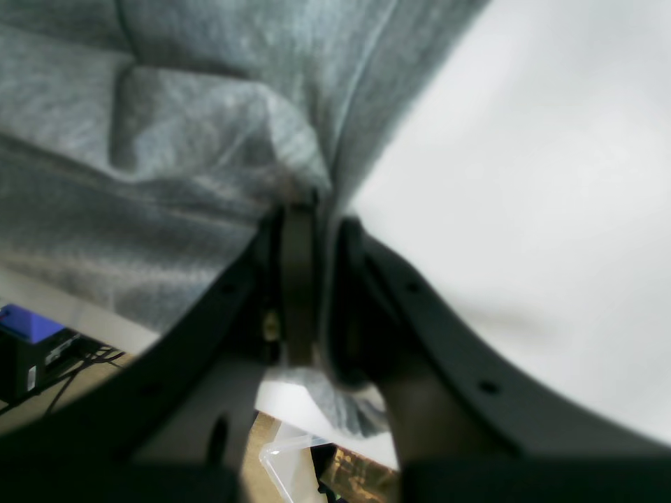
Camera-to-spot at (447,144) range? Answer in millimeters. Number only.
=> 103
Find the distance between the spot at (632,61) and the spot at (452,372). Answer in millimeters. Number only.
=> 85
Quick check: how far is the spot at (594,107) from the spot at (447,144)? Answer in millimeters. Number only.
=> 35
Camera distance of the spot at (632,61)? Answer in millimeters. Number only.
=> 90
How far away from the viewer does the spot at (454,209) sit? Answer in millimeters. Number only.
=> 109
How much is the distance from the spot at (409,239) to the spot at (106,231)? Answer in millimeters. Number only.
=> 97
Does the gap between the lens and the spot at (452,372) exceed 50mm?
=> Yes.
Give the depth of the spot at (594,107) relative to the camera. Answer in millimeters. Number only.
=> 95
